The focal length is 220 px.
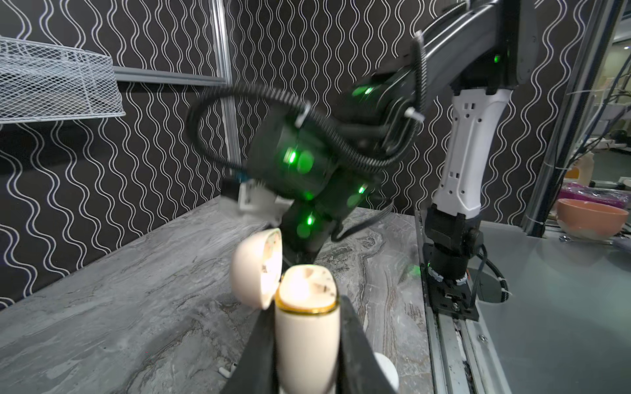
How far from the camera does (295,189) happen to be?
0.653 feet

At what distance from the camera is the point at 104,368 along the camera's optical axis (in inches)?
12.17

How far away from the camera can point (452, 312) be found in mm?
379

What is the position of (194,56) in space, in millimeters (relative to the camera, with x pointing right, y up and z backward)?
(-394, 406, -751)

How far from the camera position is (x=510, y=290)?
42.8cm

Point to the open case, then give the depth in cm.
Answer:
[304,344], 6.6 cm

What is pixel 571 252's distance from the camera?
52.9 centimetres

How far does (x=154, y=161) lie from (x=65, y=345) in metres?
0.46

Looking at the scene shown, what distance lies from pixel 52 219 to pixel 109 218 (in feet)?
0.34

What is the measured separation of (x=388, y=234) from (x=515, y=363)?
0.32m

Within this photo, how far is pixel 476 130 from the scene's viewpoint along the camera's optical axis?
339mm

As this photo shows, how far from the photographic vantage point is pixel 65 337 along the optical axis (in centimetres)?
35.2

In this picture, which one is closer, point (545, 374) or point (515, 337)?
point (545, 374)

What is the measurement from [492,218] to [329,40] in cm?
70.9

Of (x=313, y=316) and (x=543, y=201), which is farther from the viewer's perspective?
(x=543, y=201)

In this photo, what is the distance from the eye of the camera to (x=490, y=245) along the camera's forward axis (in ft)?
1.83

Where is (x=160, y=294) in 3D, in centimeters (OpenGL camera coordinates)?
(-29.0, -20.1, -42.9)

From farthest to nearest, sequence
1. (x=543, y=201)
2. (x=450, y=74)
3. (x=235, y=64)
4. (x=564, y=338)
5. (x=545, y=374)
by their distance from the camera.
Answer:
(x=235, y=64), (x=543, y=201), (x=564, y=338), (x=545, y=374), (x=450, y=74)
